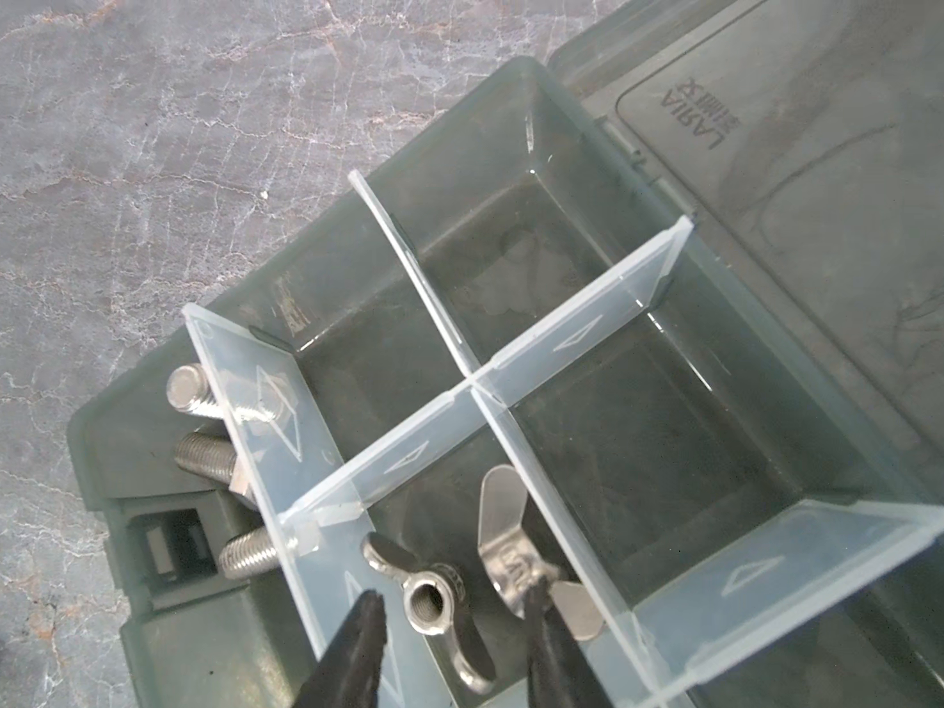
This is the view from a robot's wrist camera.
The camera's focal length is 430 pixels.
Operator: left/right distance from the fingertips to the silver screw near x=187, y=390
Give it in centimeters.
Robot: Left 8.4 centimeters.
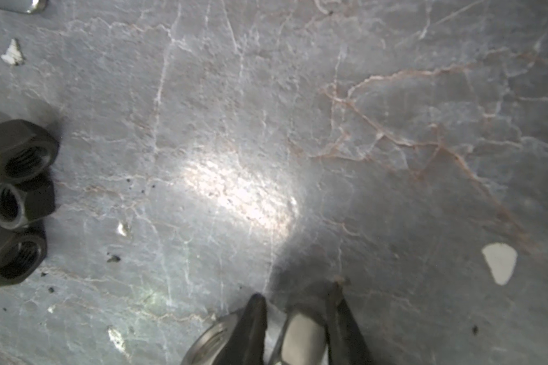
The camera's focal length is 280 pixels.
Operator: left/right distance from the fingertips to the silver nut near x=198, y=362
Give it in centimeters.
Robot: Left 3.1 centimeters.
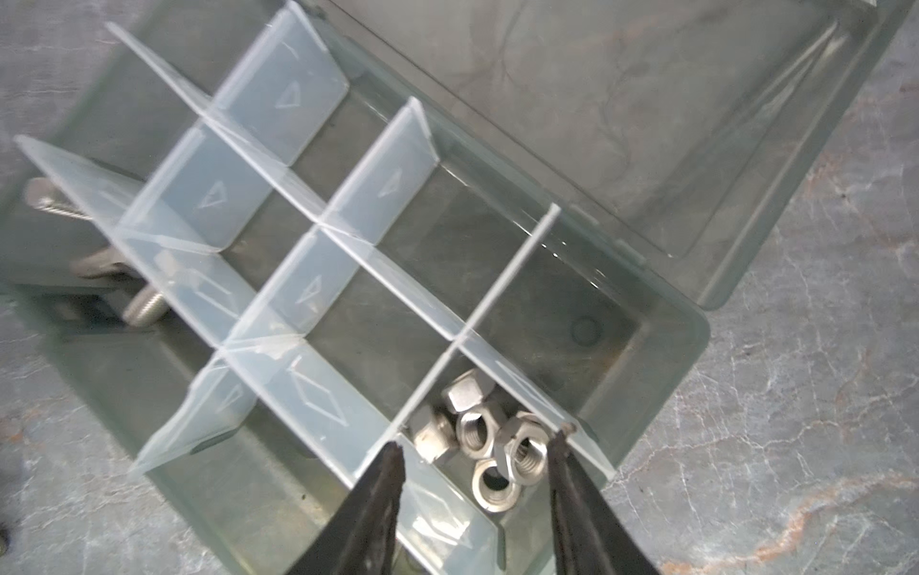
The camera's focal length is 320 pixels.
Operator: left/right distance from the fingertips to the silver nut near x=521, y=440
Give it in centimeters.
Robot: Right 2.6 centimeters.
